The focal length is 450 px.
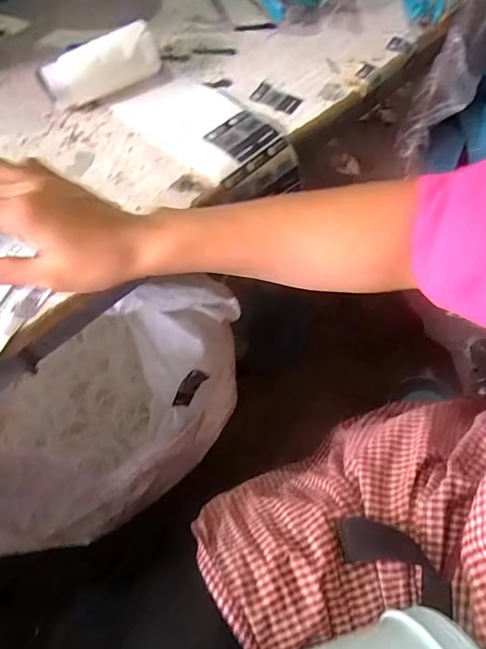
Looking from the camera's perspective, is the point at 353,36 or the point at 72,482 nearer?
the point at 72,482

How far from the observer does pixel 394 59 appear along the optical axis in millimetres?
572

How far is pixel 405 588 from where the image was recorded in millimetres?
343

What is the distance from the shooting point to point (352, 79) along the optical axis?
0.55 metres

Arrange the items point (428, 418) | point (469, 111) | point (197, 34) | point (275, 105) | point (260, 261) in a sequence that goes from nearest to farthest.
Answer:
1. point (260, 261)
2. point (428, 418)
3. point (275, 105)
4. point (197, 34)
5. point (469, 111)

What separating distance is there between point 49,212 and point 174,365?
34.6 cm

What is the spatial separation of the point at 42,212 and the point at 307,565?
0.32 meters

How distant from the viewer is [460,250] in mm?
267

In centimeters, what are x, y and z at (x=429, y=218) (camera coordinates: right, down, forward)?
(12.3, -6.9, 29.4)

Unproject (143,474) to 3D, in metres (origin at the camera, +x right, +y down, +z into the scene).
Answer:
(-0.115, 0.174, 0.525)

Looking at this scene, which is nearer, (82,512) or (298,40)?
(82,512)

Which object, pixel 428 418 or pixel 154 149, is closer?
pixel 428 418

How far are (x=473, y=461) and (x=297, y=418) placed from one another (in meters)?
0.43

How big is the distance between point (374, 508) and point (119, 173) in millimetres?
393

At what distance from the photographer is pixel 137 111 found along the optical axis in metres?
0.50

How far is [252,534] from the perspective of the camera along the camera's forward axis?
37.3cm

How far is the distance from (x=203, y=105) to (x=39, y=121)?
0.18 metres

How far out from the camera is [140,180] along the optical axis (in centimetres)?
45.3

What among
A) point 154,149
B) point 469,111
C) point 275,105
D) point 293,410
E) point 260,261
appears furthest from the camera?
point 293,410

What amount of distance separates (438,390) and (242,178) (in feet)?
1.79

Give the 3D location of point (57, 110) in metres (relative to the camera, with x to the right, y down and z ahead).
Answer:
(-0.199, -0.229, 0.496)

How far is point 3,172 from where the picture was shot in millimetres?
318

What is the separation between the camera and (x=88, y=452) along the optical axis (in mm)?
649
